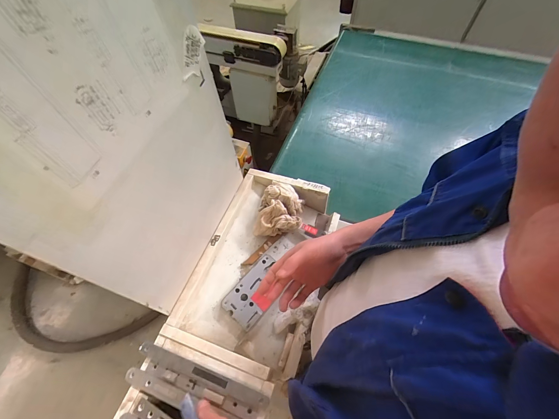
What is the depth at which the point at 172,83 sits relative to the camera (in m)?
0.342

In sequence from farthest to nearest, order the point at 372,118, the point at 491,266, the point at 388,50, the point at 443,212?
the point at 388,50 > the point at 372,118 > the point at 443,212 > the point at 491,266

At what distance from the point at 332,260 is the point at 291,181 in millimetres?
252

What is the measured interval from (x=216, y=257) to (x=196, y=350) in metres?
0.175

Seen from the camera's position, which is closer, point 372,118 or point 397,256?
point 397,256

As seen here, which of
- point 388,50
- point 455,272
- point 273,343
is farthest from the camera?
point 388,50

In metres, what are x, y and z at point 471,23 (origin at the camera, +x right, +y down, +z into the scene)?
(1.271, -1.228, 1.739)

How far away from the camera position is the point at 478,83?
3.476 feet

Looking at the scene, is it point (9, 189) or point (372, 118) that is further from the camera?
point (372, 118)

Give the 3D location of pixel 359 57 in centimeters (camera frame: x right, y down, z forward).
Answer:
(37.3, -71.2, 123.1)

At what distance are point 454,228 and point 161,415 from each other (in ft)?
1.557

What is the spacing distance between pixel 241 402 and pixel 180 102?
0.452 metres

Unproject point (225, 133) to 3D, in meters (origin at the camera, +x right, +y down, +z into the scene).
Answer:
(-0.107, -0.152, 0.527)

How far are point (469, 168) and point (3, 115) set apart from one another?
1.365 ft

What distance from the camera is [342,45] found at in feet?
4.337

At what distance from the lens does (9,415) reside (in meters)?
1.399

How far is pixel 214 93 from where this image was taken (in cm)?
44.9

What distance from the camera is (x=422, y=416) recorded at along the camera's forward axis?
201mm

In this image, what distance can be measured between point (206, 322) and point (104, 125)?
15.06 inches

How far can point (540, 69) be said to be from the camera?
1.015 metres

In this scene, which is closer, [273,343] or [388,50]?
[273,343]

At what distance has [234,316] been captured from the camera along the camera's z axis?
1.647 ft

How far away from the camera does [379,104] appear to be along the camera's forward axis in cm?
110.4
